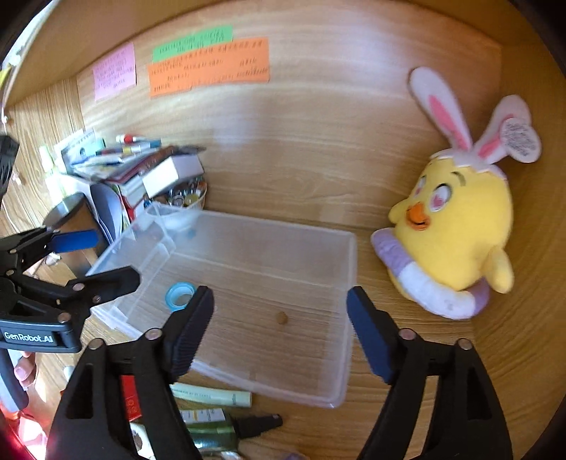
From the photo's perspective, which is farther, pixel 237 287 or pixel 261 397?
pixel 237 287

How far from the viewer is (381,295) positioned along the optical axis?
0.787 feet

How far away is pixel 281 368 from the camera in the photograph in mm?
182

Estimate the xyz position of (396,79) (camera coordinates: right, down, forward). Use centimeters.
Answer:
(14.1, -18.7, 18.5)

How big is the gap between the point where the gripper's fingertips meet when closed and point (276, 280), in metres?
0.135

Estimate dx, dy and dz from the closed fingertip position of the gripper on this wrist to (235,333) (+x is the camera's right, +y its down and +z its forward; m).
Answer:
(-0.047, 0.067, 0.081)

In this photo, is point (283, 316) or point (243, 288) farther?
point (243, 288)

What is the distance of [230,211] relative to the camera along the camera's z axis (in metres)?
0.378

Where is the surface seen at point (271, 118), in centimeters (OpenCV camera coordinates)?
(-1.0, -15.6, 26.5)

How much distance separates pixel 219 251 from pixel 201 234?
0.109 feet

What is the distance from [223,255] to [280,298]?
0.321 ft

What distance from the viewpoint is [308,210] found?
1.119ft

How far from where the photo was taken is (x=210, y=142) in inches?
12.08

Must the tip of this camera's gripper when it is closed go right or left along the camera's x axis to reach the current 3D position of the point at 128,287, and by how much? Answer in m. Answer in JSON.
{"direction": "left", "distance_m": 0.100}

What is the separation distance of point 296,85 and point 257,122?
0.075m

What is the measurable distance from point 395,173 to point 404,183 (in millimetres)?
21

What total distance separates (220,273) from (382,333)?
231 millimetres

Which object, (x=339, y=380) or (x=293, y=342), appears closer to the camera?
(x=339, y=380)

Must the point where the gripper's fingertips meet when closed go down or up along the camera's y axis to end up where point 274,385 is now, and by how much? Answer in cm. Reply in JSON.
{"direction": "down", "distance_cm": 10.3}

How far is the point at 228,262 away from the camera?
28.2 centimetres

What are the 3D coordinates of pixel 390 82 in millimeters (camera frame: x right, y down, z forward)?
(135, -183, 191)

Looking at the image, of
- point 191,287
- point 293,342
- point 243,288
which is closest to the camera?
point 293,342

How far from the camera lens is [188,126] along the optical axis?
29.5 cm

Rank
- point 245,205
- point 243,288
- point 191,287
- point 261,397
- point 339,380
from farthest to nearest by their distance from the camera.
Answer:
point 245,205 → point 243,288 → point 191,287 → point 261,397 → point 339,380

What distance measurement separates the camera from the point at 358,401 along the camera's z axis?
0.490ft

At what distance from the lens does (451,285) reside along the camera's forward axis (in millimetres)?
151

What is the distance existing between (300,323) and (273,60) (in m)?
0.313
